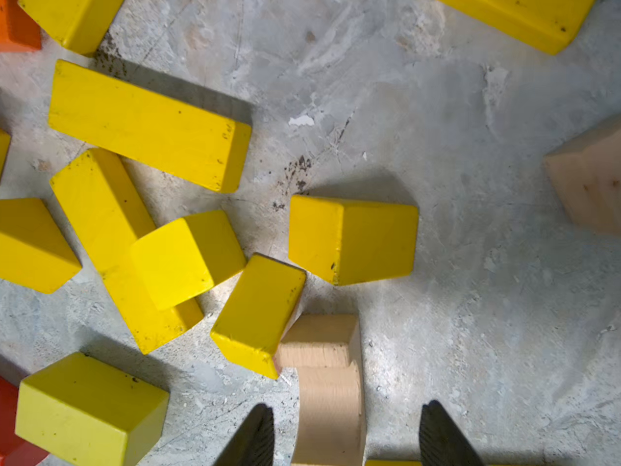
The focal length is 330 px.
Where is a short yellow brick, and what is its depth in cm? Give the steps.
Location: (250, 325)
Endpoints: (227, 301), (288, 325)
Size in the image = √((288 − 227)² + (325 − 301)²) = 66 px
True size ≈ 2.9 cm
Depth = focal length × true size ÷ size in the image = 330 × 2.9 ÷ 66 = 14.5 cm
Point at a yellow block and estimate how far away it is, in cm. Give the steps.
Location: (182, 140)
Endpoints: (52, 95), (244, 162)
Size in the image = √((244 − 52)² + (162 − 95)²) = 203 px
True size ≈ 9.1 cm
Depth = focal length × true size ÷ size in the image = 330 × 9.1 ÷ 203 = 14.8 cm
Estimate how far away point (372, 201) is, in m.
0.147
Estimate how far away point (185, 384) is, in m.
0.176
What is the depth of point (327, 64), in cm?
14.2
